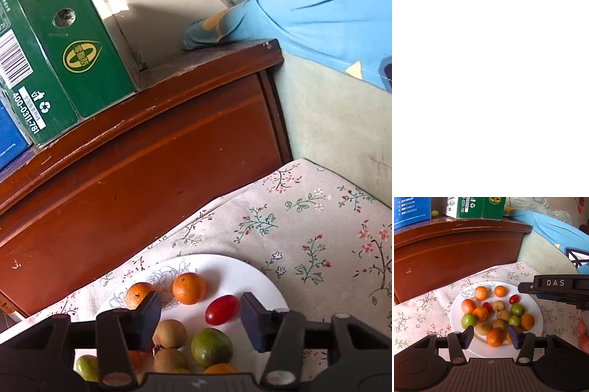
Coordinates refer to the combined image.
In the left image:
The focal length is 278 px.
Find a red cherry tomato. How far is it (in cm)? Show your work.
Pixel: (221, 309)
Endpoints: (217, 298), (227, 322)
Apparent size = √((227 - 217)² + (322 - 298)²) = 26 px
Real size ≈ 2.1 cm
Depth = focal length × real size / apparent size = 278 × 2.1 / 26 = 22.5 cm
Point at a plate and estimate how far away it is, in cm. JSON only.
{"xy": [252, 276], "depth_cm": 23.2}
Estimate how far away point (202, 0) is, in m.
0.44
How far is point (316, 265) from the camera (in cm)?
22.0
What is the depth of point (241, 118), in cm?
29.6
